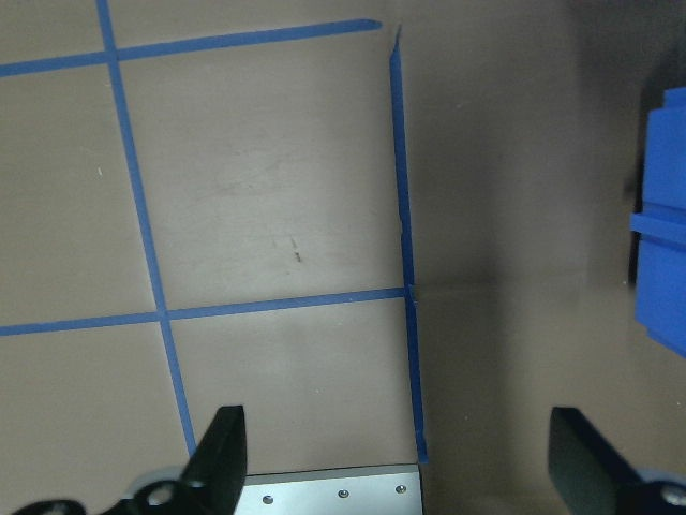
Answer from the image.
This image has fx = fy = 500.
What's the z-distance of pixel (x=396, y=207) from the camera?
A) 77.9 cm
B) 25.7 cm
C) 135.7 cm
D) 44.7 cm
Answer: D
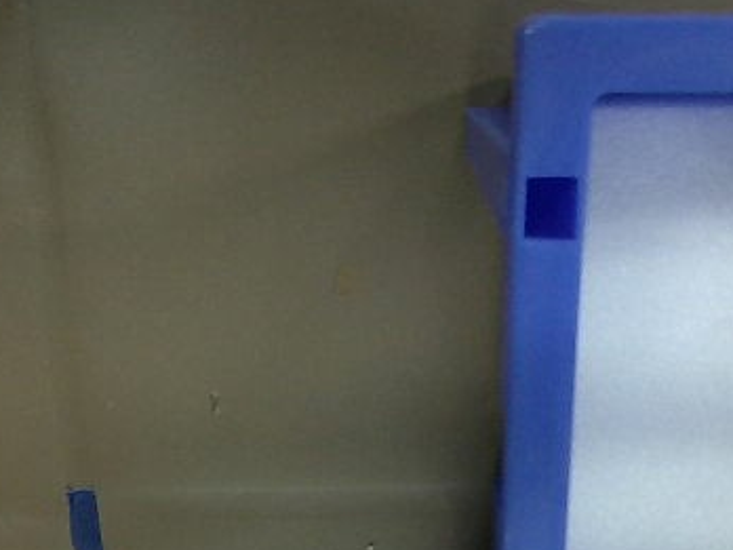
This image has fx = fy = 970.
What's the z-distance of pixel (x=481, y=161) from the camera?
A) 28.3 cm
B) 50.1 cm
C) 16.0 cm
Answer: A
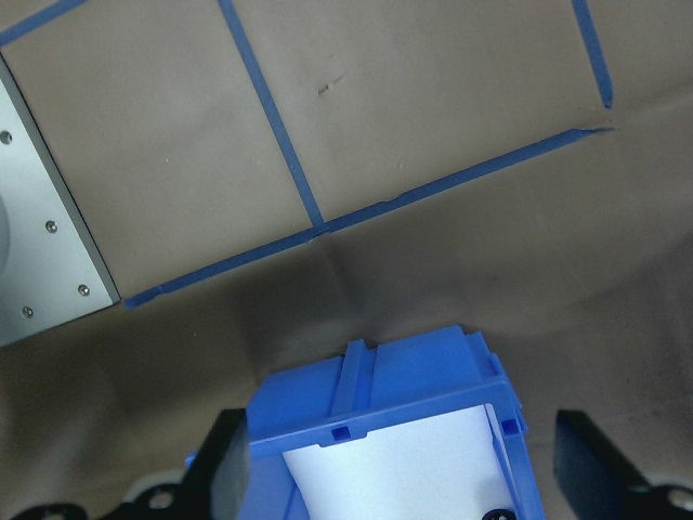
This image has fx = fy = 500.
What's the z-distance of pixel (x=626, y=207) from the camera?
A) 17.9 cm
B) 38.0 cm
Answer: B
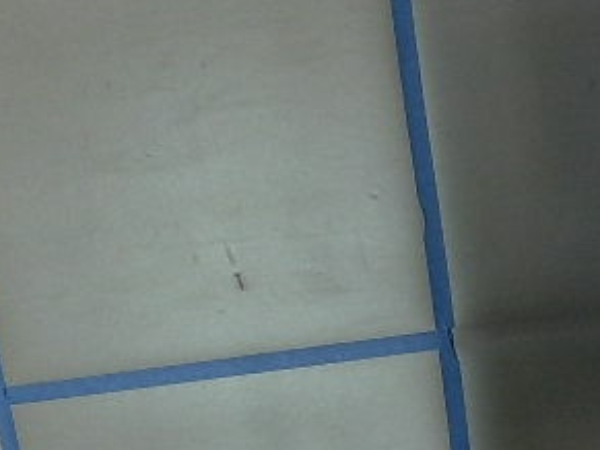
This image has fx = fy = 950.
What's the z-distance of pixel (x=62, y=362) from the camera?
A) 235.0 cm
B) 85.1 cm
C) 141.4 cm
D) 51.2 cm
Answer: D
